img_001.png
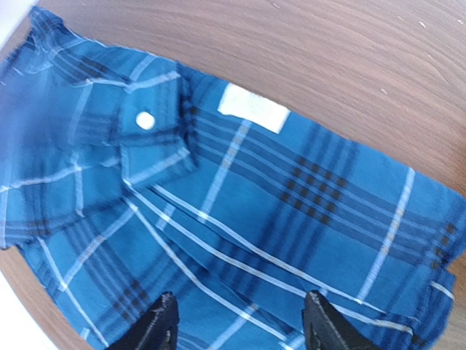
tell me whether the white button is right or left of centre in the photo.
left

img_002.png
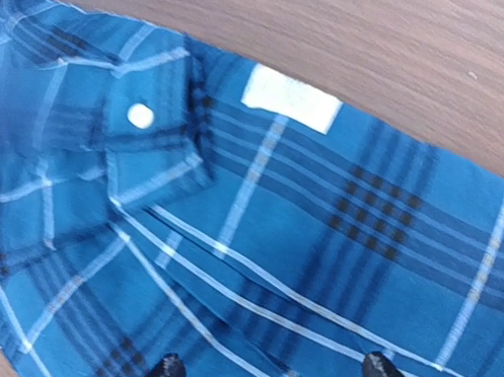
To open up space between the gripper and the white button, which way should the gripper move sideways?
right

